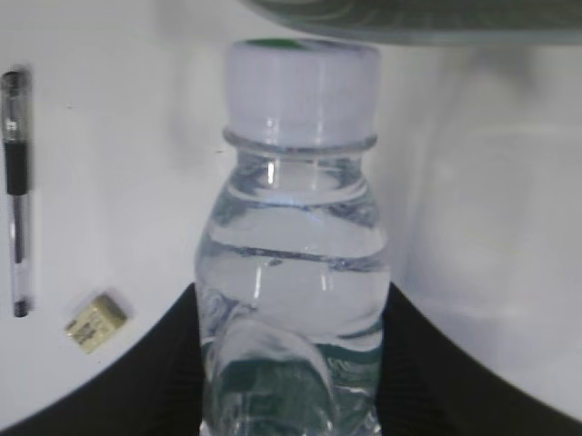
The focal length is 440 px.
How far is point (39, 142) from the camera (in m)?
0.248
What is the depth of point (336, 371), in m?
0.092
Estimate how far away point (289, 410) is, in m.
0.091
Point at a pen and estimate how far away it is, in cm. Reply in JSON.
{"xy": [15, 81], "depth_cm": 23.6}
